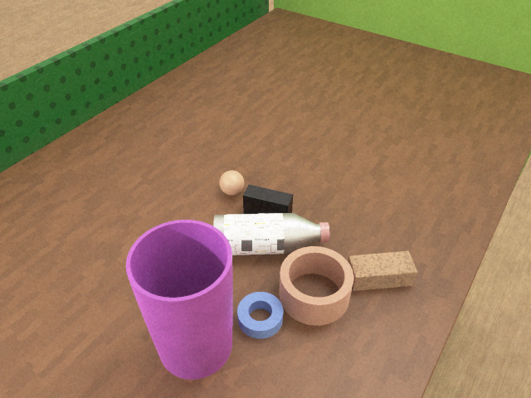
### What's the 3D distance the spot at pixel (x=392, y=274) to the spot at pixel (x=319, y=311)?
Around 12.3 cm.

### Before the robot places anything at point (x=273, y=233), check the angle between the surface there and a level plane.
Around 42 degrees.

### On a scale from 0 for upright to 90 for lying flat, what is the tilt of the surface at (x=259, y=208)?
Around 0 degrees.

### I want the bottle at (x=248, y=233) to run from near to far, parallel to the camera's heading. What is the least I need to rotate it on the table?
Around 88 degrees.

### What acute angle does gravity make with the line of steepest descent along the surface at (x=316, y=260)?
Around 0 degrees.

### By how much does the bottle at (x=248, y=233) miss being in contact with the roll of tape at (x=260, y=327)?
Around 6.7 cm.

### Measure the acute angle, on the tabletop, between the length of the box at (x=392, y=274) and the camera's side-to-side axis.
Around 6 degrees.

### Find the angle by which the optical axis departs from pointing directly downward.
Around 47 degrees.

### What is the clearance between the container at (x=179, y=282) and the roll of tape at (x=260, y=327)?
Around 1.4 cm.

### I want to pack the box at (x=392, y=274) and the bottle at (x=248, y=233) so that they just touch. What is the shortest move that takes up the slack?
Around 4.1 cm.

